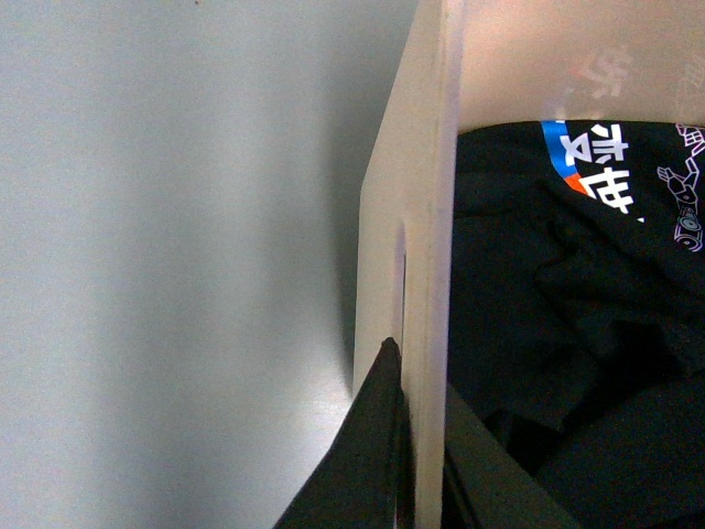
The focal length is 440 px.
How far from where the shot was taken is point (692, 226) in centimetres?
23.9

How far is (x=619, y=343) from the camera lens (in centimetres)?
22.9

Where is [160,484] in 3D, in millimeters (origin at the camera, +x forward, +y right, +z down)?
(247, -109, 121)

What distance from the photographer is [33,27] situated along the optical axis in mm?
265

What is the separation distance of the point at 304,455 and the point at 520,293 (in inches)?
6.01

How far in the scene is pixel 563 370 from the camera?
9.06 inches

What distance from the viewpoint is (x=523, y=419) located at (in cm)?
22.6

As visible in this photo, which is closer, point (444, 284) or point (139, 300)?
point (444, 284)

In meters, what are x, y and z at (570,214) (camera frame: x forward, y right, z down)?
(0.240, 0.120, -0.031)

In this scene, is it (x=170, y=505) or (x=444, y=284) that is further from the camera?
(x=170, y=505)

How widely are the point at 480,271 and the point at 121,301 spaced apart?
0.205 m

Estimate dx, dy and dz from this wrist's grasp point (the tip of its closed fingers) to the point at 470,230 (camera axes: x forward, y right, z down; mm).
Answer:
(135, 54, -40)

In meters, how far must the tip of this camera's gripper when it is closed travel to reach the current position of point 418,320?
0.030

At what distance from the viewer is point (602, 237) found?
0.238m

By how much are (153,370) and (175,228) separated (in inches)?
3.31

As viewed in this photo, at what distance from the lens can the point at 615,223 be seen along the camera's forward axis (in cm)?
23.6

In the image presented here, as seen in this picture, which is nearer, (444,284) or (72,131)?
(444,284)

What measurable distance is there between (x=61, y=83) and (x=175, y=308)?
154 millimetres

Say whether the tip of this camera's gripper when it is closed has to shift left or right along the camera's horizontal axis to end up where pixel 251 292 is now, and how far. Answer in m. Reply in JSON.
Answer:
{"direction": "left", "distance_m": 0.070}

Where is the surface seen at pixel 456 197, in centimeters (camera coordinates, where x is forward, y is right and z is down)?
(23.4, 5.6, -3.9)

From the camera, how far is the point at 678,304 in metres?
0.231

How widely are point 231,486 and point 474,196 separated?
212 mm

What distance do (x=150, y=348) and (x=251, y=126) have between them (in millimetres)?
146

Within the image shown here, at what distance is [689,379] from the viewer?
0.223m

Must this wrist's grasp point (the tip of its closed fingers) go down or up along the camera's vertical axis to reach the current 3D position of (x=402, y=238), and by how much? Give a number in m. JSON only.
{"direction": "up", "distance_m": 0.026}
